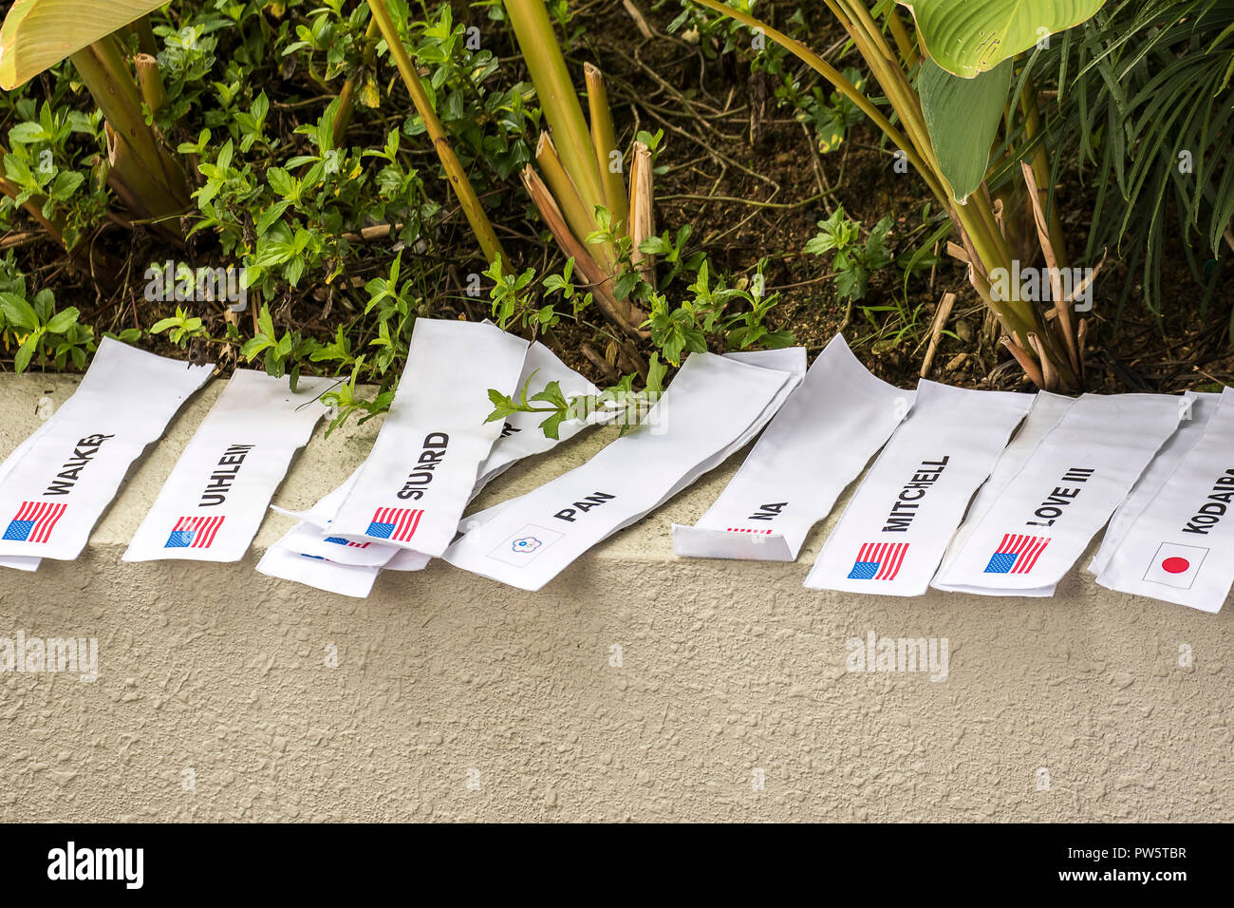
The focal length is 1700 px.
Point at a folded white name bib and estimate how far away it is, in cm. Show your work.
Position in the image: (622, 475)
Edges: (479, 574), (782, 370)
Apparent size = √((782 − 479)² + (574 − 370)²) = 365 px
Actual size ≈ 34.2 cm
Depth = focal length × actual size ÷ apparent size = 1700 × 34.2 ÷ 365 = 159.3 cm
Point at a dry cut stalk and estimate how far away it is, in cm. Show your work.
Position in the image: (1054, 270)
Edges: (1024, 160), (1076, 373)
Apparent size = √((1076 − 1024)² + (373 − 160)²) = 219 px
Actual size ≈ 20.3 cm
Depth = focal length × actual size ÷ apparent size = 1700 × 20.3 ÷ 219 = 157.6 cm
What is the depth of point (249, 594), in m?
1.539
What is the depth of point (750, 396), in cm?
165.8
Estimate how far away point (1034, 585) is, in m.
1.416
